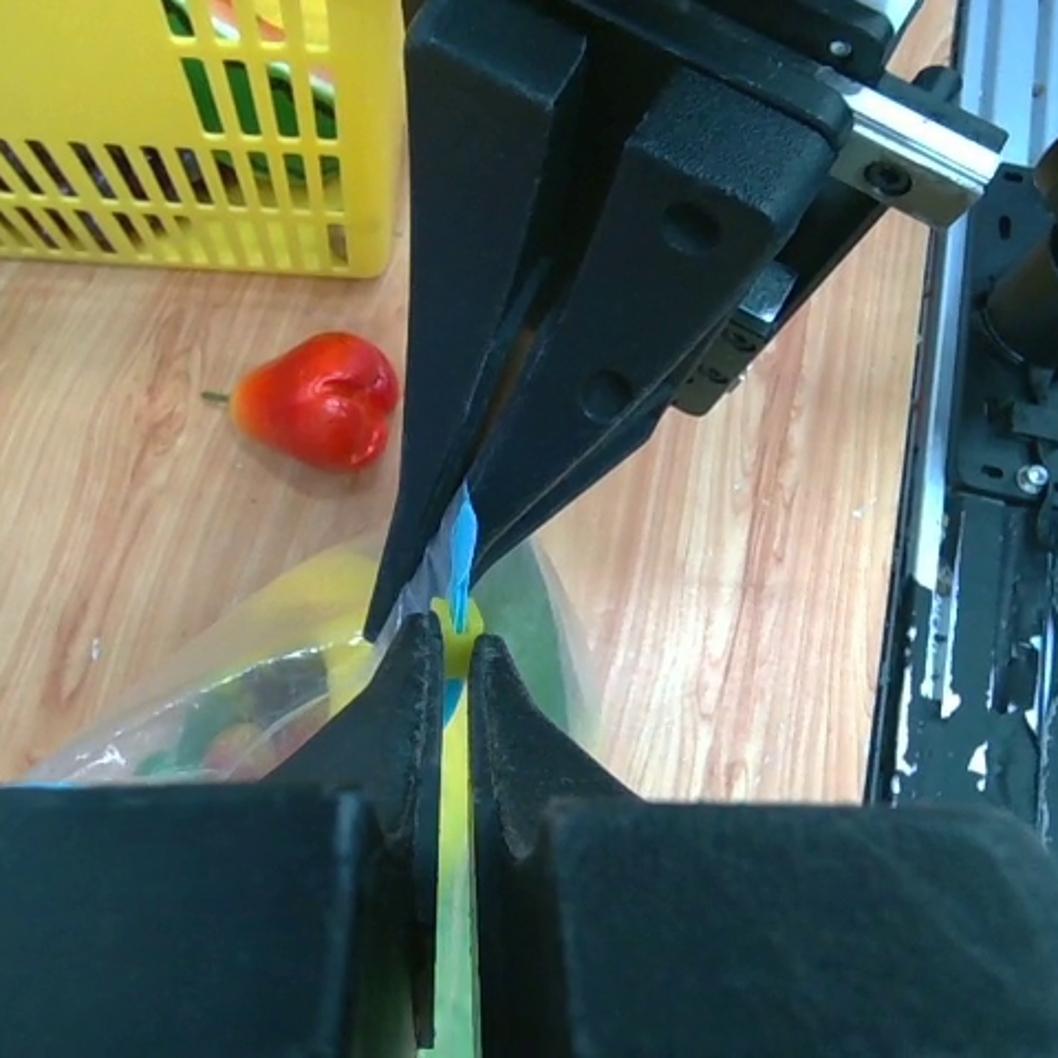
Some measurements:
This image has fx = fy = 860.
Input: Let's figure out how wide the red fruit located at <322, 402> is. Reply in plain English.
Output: Around 6.5 centimeters, I'd say.
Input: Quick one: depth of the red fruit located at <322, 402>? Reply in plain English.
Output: Maybe 37.4 centimeters.
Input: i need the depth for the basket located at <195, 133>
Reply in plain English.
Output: Somewhere near 33.7 centimeters.
